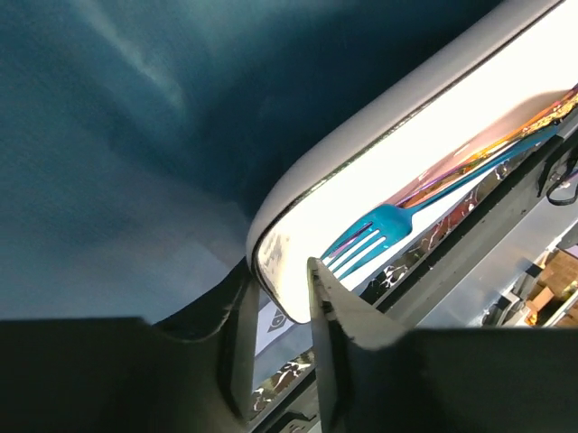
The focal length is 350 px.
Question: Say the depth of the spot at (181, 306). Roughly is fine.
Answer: 0.18 metres.

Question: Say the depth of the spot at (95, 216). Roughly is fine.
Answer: 0.12 metres.

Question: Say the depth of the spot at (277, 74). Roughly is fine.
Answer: 0.13 metres.

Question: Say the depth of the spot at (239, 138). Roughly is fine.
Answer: 0.14 metres.

